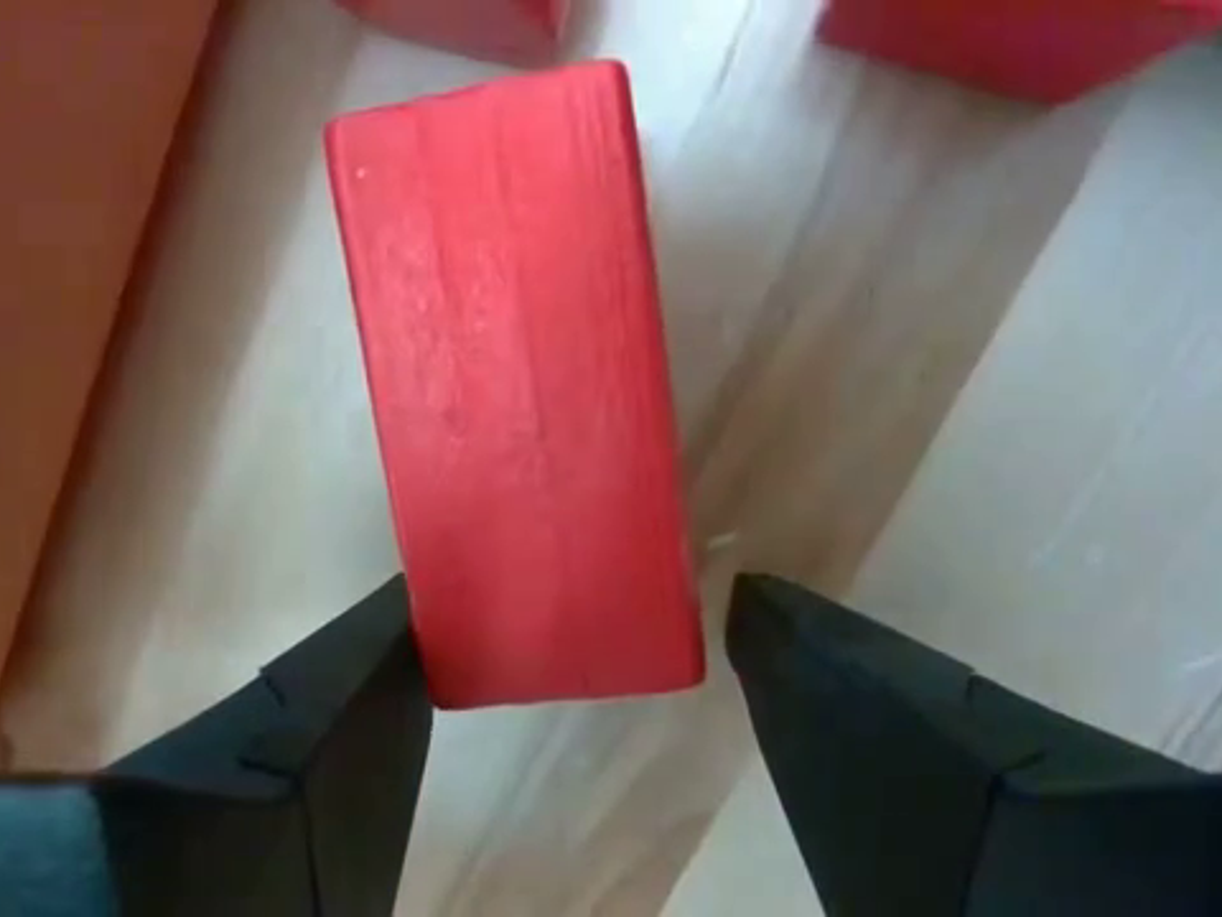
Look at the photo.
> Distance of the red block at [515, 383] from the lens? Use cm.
8 centimeters
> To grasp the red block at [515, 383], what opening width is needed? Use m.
0.03 meters
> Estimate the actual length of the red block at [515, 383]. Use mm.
60 millimeters
